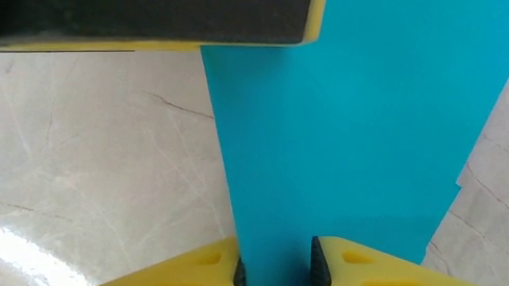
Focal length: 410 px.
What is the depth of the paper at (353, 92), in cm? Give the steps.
True size: about 6.8 cm
Edge pixels: (260, 48), (471, 148)
Apparent size = sqrt((471 - 260)^2 + (148 - 48)^2) = 233 px
Depth = focal length * true size / apparent size = 410 * 6.8 / 233 = 12.0 cm
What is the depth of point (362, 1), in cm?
12.2
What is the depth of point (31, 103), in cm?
11.9
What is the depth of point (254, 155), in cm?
11.0
